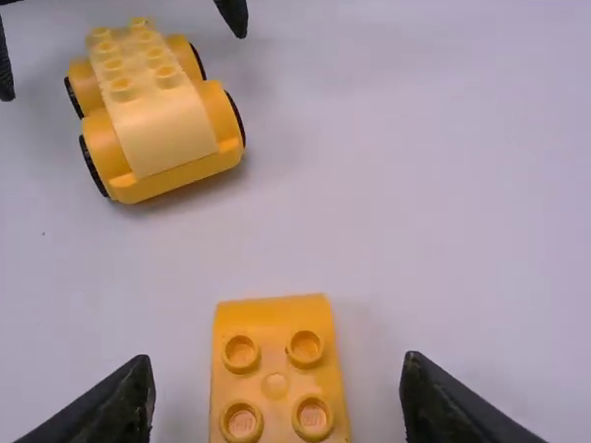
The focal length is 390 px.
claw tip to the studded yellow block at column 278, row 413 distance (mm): 9
